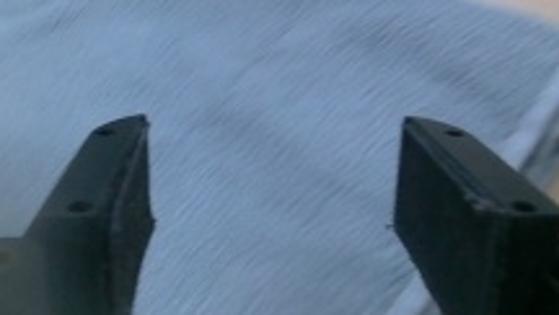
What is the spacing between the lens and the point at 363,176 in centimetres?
21.5

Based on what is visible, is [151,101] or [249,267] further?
[151,101]

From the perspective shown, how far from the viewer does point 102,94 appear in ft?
0.849

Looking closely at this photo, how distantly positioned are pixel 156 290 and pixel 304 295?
5.1 centimetres

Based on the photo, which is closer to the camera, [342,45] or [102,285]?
[102,285]

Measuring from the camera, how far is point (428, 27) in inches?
9.38

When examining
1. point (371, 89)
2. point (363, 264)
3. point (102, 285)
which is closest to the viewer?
point (102, 285)

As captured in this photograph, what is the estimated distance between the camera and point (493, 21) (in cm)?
22.9

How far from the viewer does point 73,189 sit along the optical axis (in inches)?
3.04

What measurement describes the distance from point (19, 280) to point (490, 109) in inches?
7.40

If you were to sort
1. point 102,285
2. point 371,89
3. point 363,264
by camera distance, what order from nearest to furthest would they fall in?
point 102,285 < point 363,264 < point 371,89

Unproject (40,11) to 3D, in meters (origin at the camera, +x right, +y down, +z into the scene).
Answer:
(-0.134, -0.082, 0.299)

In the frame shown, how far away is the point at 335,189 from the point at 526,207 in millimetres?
139

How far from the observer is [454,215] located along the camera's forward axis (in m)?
0.082

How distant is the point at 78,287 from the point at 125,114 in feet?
0.611

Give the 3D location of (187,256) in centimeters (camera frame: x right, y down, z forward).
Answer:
(-3.4, 3.6, 20.3)

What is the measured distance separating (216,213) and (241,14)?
0.112 metres

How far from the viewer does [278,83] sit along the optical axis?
251 mm

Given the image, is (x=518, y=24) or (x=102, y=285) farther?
(x=518, y=24)

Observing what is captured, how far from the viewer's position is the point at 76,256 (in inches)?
2.79

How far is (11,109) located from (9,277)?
22.2 centimetres

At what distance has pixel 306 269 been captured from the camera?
19.3 centimetres

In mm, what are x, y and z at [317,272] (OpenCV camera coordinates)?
(12, 38, 192)
